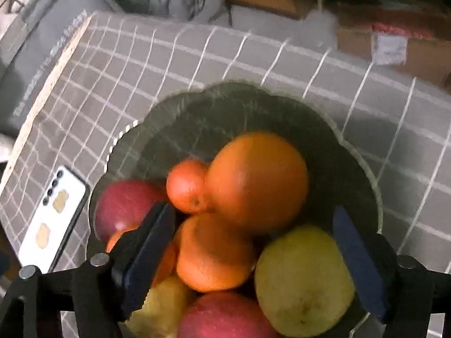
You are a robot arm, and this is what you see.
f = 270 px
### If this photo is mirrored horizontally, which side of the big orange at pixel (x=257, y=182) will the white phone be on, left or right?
right

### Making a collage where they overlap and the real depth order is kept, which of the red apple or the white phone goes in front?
the red apple

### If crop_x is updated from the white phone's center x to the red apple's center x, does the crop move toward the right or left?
right

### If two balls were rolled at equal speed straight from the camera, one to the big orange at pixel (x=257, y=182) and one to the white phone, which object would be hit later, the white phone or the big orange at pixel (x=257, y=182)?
the white phone

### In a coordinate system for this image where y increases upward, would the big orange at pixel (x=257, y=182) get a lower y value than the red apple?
no

